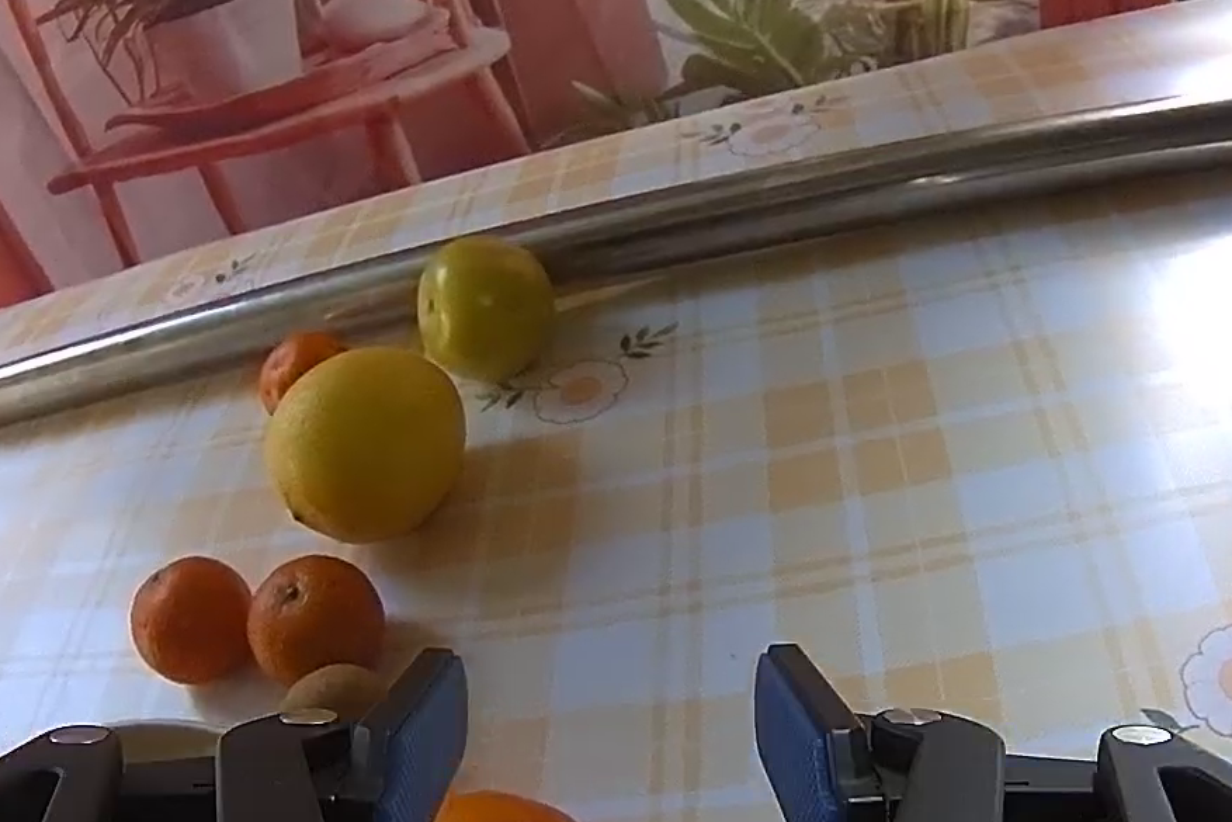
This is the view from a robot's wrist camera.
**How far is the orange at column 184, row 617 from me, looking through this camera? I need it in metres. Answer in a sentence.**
Relative to the camera, the orange at column 184, row 617 sits at a depth of 0.275 m.

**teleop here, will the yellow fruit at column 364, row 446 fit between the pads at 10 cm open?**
yes

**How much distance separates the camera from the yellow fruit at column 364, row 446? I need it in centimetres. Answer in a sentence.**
The z-distance from the camera to the yellow fruit at column 364, row 446 is 28.4 cm.

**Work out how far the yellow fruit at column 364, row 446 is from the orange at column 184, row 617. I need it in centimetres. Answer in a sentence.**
Measured point to point, the yellow fruit at column 364, row 446 and the orange at column 184, row 617 are 7.1 cm apart.

